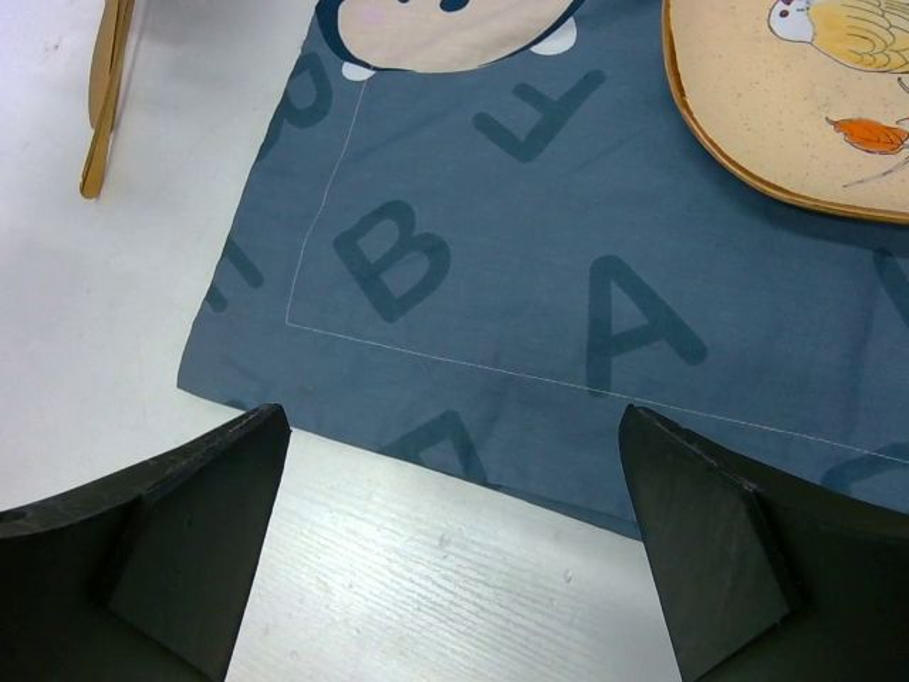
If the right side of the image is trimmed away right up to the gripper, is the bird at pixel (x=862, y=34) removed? yes
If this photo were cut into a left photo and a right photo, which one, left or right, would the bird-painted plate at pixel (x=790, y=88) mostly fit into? right
